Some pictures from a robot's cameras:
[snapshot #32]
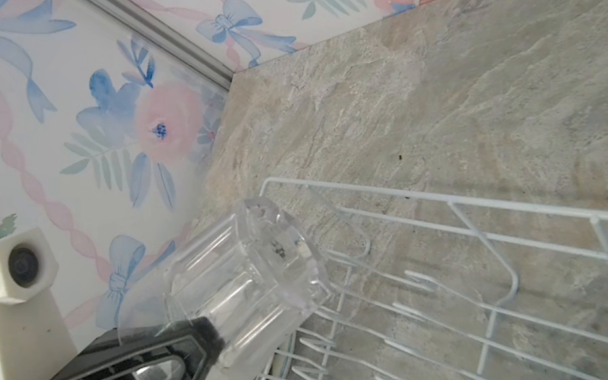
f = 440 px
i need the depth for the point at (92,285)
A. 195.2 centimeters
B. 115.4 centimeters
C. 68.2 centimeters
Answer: C
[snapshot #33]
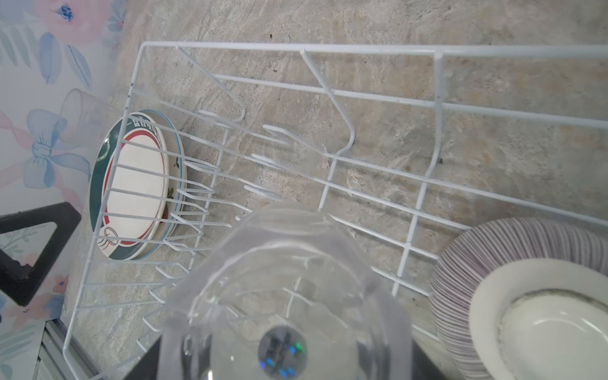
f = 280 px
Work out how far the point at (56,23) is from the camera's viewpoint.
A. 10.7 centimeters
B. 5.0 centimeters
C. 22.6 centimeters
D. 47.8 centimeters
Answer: D
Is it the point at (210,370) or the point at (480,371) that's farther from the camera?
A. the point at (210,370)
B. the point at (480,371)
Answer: B
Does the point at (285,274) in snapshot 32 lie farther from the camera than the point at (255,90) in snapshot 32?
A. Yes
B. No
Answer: B
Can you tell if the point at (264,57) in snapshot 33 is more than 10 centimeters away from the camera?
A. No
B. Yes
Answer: B
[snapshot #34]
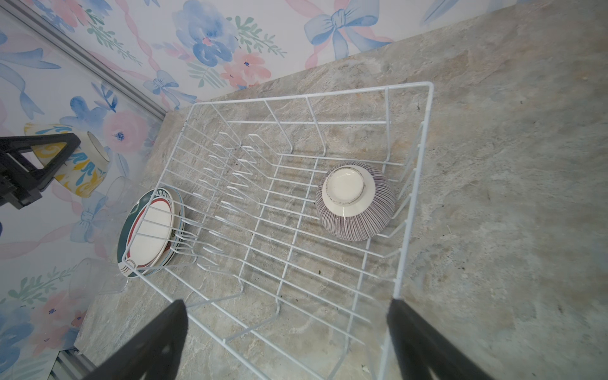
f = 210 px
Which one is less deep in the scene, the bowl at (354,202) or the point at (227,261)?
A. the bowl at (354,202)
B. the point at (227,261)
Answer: A
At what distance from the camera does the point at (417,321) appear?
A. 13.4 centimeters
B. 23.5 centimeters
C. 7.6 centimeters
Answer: C
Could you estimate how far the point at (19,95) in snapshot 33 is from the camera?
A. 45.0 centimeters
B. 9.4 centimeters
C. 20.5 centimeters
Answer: A
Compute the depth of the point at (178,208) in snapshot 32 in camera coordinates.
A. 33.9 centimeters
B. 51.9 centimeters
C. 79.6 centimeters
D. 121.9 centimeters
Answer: C
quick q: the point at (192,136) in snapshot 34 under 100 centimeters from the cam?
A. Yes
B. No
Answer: A
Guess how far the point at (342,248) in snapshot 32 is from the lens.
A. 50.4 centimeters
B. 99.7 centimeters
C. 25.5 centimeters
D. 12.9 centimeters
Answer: A
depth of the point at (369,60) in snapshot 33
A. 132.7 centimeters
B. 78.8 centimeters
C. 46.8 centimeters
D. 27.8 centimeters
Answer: D
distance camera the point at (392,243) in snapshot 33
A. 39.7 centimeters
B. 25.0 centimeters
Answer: B
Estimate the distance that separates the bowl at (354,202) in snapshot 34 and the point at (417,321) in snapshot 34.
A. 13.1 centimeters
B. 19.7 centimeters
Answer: B
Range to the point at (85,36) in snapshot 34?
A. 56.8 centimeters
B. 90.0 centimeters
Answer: A
